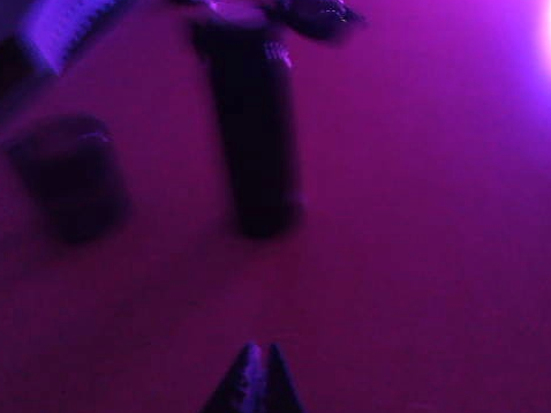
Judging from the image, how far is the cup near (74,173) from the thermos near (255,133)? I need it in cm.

Roughly 17 centimeters in a straight line.

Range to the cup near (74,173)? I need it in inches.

Around 18 inches.

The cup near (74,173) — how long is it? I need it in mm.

That's around 115 millimeters.

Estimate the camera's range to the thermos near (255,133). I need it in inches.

Maybe 16 inches.

